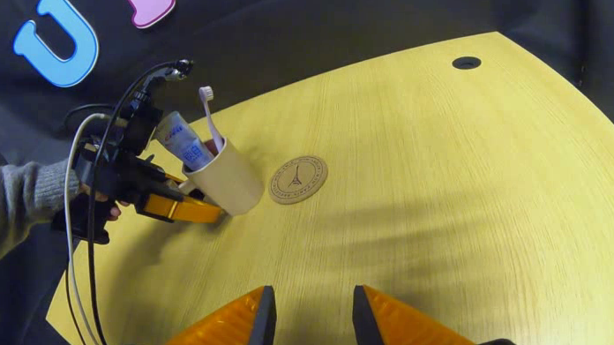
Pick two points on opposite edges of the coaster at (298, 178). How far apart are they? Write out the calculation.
True span ≈ 9.1 cm
Edges: (270, 196), (325, 163)
Span in the image = sqrt((325 - 270)^2 + (196 - 163)^2) = 64 px
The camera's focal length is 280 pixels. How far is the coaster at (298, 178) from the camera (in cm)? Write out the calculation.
Depth = focal length * true span / span in the image = 280 * 9.1 / 64 = 39.8 cm
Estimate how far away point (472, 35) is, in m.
0.47
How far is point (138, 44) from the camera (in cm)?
50.5
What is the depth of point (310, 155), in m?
0.42
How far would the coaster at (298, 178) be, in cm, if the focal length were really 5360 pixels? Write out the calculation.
Depth = focal length * true span / span in the image = 5360 * 9.1 / 64 = 762.1 cm
